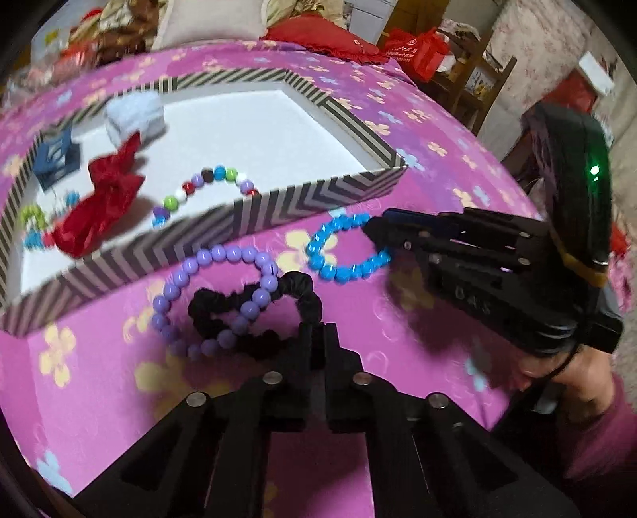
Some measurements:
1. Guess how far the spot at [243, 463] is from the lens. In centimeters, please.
4.2 cm
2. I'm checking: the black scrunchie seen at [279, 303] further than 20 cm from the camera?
nope
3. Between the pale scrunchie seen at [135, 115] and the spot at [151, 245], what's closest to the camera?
the spot at [151, 245]
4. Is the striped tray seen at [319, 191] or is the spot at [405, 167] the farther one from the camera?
the spot at [405, 167]
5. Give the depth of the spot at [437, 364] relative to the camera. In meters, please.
0.143 m
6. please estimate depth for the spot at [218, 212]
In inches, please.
4.3 in
